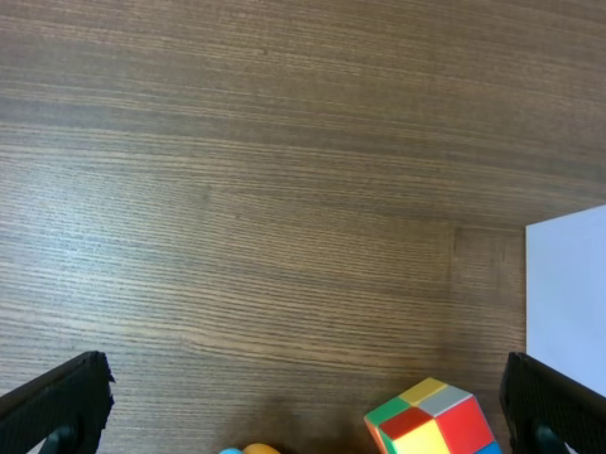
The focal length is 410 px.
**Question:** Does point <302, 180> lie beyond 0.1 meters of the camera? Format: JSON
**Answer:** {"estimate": true}

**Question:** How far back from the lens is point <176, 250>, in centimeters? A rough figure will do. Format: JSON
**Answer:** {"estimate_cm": 25}

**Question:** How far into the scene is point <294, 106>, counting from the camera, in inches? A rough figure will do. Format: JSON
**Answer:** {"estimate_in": 11}

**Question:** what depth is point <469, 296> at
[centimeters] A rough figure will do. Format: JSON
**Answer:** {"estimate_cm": 27}

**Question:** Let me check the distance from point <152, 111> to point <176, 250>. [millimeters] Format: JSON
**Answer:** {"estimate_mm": 92}

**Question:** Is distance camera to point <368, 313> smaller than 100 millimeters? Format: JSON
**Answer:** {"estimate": false}

